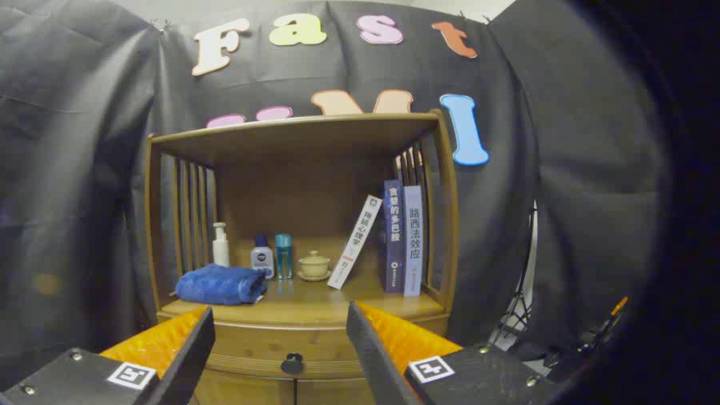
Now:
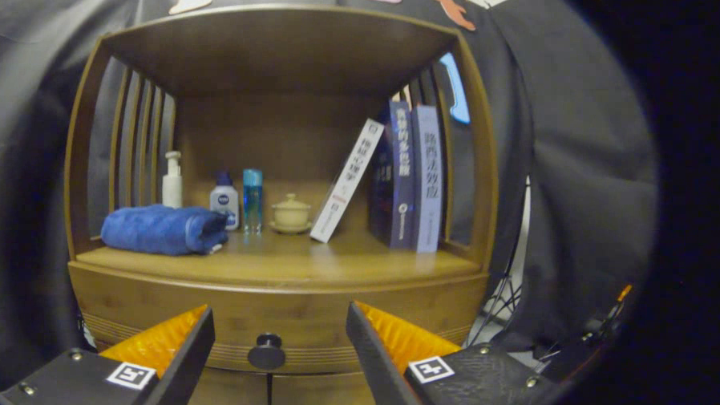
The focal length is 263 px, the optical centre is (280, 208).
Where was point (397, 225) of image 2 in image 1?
[390, 277]
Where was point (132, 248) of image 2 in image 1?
[200, 301]
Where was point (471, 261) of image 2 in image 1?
[439, 303]
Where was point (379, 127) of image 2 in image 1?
[378, 201]
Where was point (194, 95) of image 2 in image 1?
[229, 168]
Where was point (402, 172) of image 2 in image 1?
[393, 239]
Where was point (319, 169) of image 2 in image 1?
[337, 227]
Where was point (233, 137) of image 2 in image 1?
[266, 202]
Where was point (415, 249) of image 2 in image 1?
[403, 294]
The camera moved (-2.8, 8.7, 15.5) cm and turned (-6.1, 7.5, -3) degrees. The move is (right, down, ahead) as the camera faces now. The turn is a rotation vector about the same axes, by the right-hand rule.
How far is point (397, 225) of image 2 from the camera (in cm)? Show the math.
Match in image 1: (390, 277)
Lens distortion: too large to triangulate
Depth by eye ≈ 37.3 cm
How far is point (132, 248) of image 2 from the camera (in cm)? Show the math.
Match in image 1: (200, 301)
Lens distortion: too large to triangulate
Depth by eye ≈ 31.2 cm
